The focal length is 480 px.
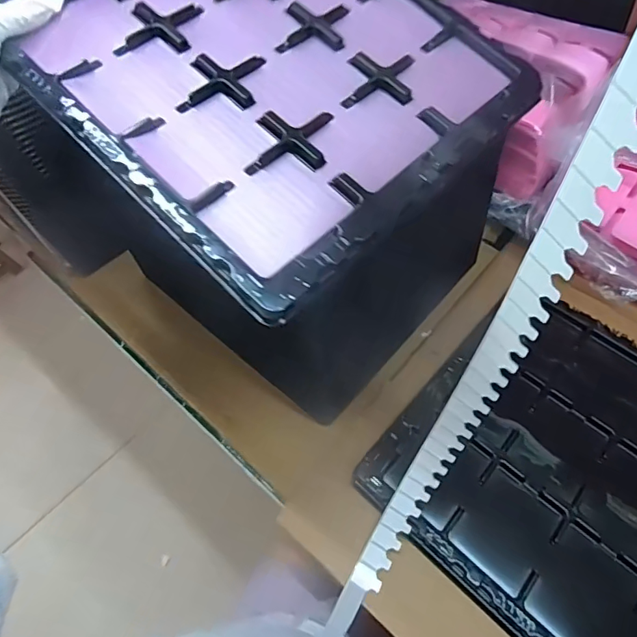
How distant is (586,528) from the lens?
1.509ft

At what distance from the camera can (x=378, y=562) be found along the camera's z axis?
47.6cm

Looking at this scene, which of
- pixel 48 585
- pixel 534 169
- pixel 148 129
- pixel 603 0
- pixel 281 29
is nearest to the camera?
pixel 148 129

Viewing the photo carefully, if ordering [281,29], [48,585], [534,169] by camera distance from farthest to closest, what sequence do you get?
[48,585], [534,169], [281,29]

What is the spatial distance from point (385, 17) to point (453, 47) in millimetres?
70

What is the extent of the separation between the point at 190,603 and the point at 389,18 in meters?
1.235

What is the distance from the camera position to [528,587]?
441 millimetres

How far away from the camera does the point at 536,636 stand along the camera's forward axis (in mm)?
416

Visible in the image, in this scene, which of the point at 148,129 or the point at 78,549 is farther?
the point at 78,549

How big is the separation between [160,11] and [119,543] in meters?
1.172

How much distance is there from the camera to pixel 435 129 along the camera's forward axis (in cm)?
38.0

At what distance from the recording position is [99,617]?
114.5 cm

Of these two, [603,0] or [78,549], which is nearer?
[603,0]

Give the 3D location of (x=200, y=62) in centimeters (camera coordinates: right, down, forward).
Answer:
(-9.6, -21.4, 39.0)

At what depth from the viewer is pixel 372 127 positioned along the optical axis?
38.4cm

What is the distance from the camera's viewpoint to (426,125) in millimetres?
384

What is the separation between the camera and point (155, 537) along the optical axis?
1.222 meters

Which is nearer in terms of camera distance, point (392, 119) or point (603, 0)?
point (392, 119)

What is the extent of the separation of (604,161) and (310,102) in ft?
0.858

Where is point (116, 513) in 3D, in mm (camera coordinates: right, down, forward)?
(-478, 461, 1235)

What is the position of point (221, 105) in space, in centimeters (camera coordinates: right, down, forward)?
(-7.7, -17.4, 38.1)

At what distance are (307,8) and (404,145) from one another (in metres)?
0.166

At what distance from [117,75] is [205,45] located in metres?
0.075
